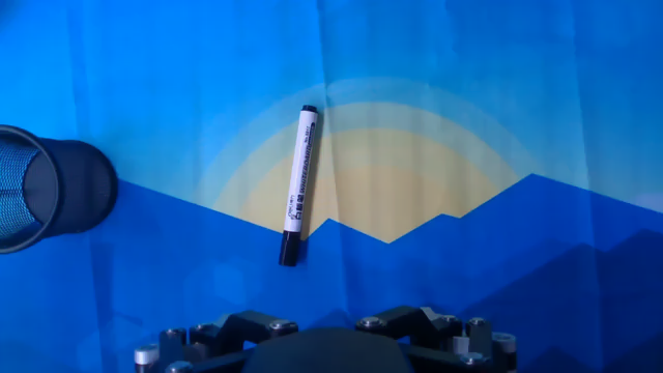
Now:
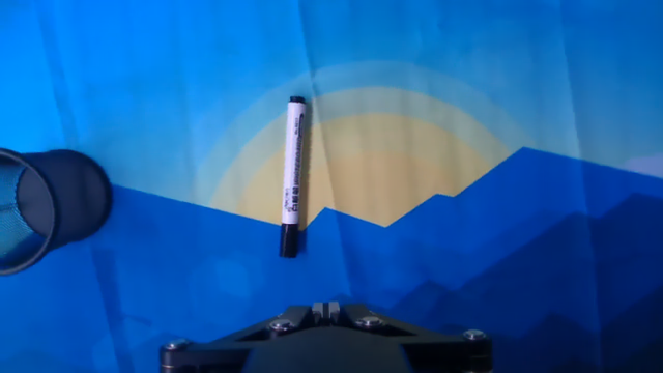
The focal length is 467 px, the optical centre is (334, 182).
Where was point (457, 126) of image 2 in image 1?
[466, 148]
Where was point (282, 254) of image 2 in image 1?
[281, 262]
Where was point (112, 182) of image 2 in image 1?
[119, 177]
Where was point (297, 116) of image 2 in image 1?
[308, 125]
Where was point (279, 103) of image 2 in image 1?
[291, 112]
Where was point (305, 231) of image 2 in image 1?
[306, 241]
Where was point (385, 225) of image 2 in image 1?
[388, 241]
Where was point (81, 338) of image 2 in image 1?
[69, 333]
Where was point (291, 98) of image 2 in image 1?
[304, 107]
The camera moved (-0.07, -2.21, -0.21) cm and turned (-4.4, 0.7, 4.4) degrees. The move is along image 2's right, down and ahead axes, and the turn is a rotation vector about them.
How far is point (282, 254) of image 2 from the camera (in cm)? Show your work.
In image 1: (281, 262)
Lens distortion: small
Without the rotation = (281, 262) rotated by (4.4, -0.7, -4.4) degrees = (281, 230)
Disparity in y = 230 - 254 = -24 px
Pixels from centre = 230 - 182 = 48 px
Depth = (focal length * move down - pixels from centre * move ahead) / disparity = (467 * (-2.21) - 48 * (-0.21)) / (-24) = (-1032.07 - (-10.08)) / (-24) = -1021.99 / (-24) = 42.6 cm
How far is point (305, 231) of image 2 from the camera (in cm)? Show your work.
In image 1: (306, 241)
Lens distortion: small
Without the rotation = (306, 241) rotated by (4.4, -0.7, -4.4) degrees = (304, 207)
Disparity in y = 207 - 231 = -24 px
Pixels from centre = 207 - 182 = 25 px
Depth = (focal length * move down - pixels from centre * move ahead) / disparity = (467 * (-2.21) - 25 * (-0.21)) / (-24) = (-1032.07 - (-5.25)) / (-24) = -1026.82 / (-24) = 42.8 cm
